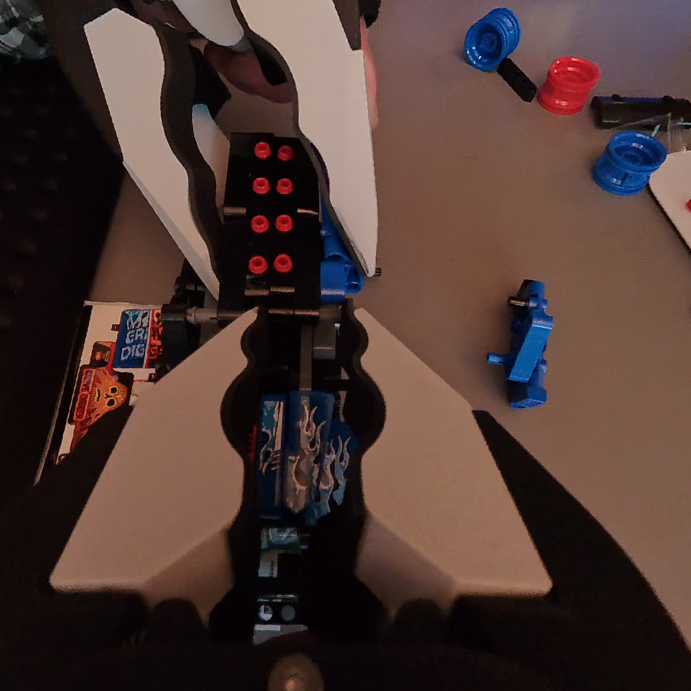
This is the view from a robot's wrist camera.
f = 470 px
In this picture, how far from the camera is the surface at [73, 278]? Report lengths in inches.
Approximately 9.0 inches.
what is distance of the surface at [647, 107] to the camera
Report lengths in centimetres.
Approximately 32.5 centimetres.
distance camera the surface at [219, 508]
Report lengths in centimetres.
Approximately 7.1 centimetres.
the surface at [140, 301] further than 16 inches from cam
No.
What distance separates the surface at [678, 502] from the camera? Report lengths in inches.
Approximately 8.3 inches.
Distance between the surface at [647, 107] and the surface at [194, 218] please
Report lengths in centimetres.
Approximately 31.3 centimetres.
